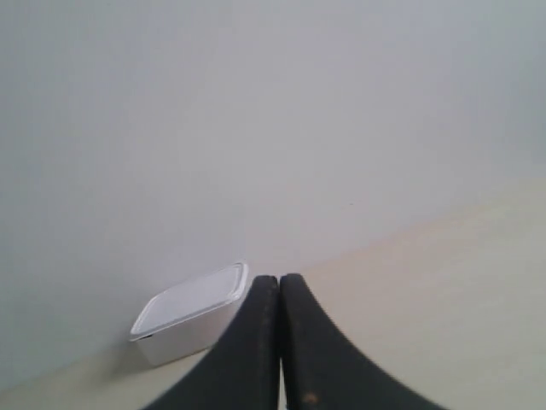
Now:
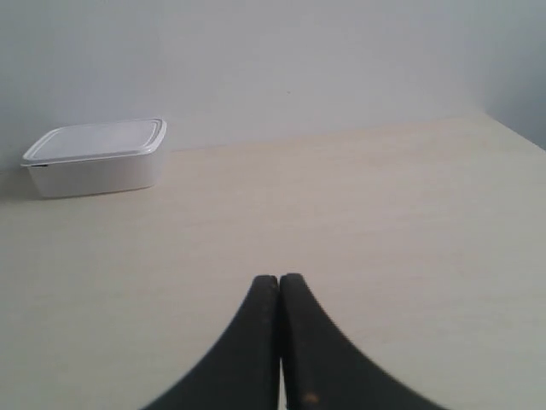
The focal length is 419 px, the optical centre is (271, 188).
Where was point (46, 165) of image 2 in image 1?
[151, 335]
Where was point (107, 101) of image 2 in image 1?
[193, 259]
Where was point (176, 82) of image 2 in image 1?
[247, 226]
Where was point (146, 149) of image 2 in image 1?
[233, 295]
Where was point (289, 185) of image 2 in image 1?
[377, 298]
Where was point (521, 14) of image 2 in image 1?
out of view
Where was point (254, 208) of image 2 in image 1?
[348, 332]
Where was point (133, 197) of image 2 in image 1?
hidden
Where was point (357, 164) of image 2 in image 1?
[441, 257]
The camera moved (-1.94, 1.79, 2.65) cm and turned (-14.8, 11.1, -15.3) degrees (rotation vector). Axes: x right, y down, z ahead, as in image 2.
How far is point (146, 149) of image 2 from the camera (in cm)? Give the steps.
Match in image 1: (233, 295)
Lens distortion: small
Corrected for the turn = (233, 295) rotated by (14.8, -11.1, 15.3) degrees = (138, 163)
Parallax in y = 163 - 149 = 14 px
Pixels from centre = 163 - 188 = -25 px
Depth = (focal length * move down - pixels from centre * move ahead) / parallax = (419 * 1.79 - (-25) * 2.65) / 14 = (750.01 - (-66.25)) / 14 = 816.26 / 14 = 58.3 cm
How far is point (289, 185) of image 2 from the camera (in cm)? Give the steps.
Match in image 1: (377, 298)
Lens distortion: small
Corrected for the turn = (377, 298) rotated by (14.8, -11.1, 15.3) degrees = (275, 199)
Parallax in x = 275 - 289 = -14 px
Pixels from centre = 275 - 271 = 4 px
Depth = (focal length * move right - pixels from centre * move ahead) / parallax = (419 * (-1.94) - 4 * 2.65) / (-14) = (-812.86 - 10.6) / (-14) = -823.46 / (-14) = 58.8 cm
